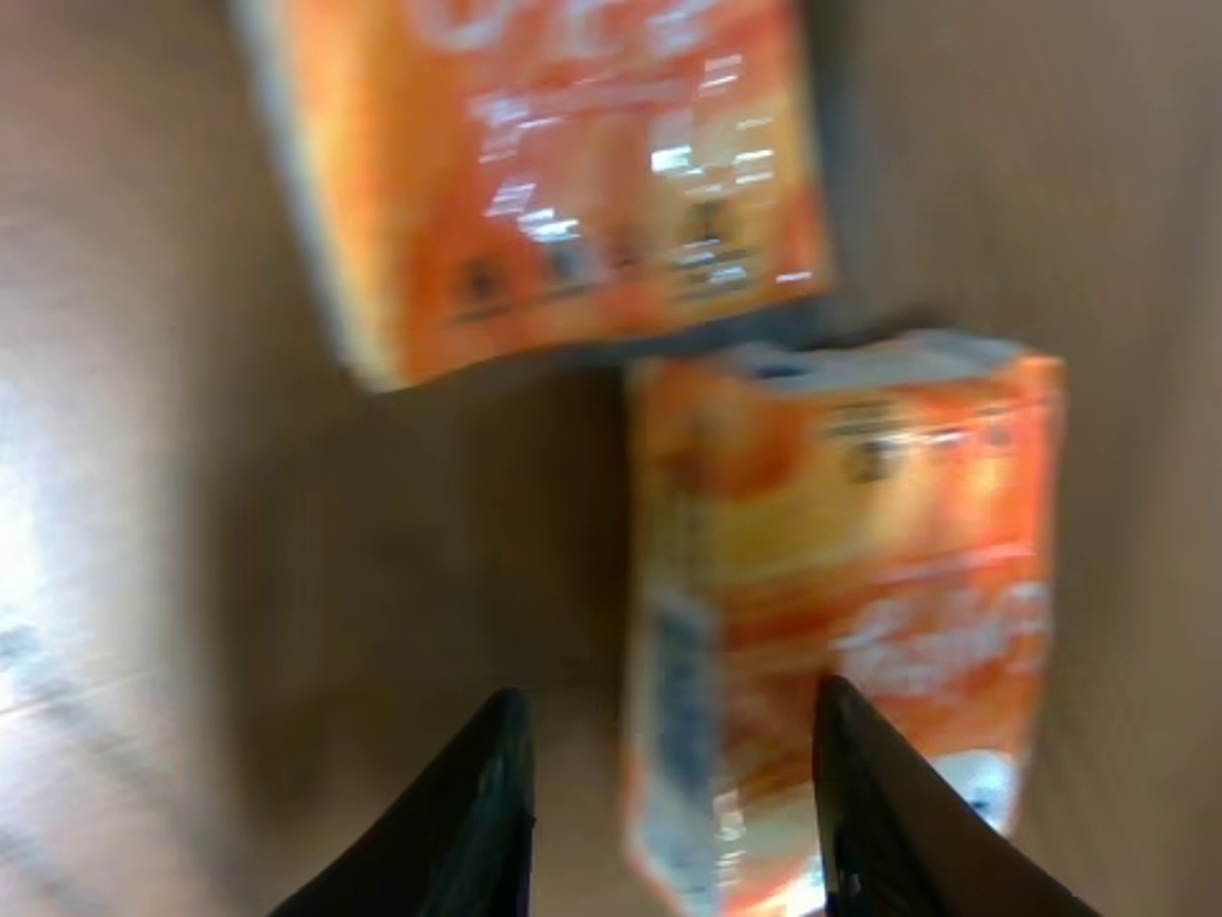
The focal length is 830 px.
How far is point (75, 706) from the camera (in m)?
0.090
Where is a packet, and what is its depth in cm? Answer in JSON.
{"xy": [548, 149], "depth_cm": 7.5}
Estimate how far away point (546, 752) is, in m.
0.117
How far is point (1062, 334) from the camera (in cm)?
15.1
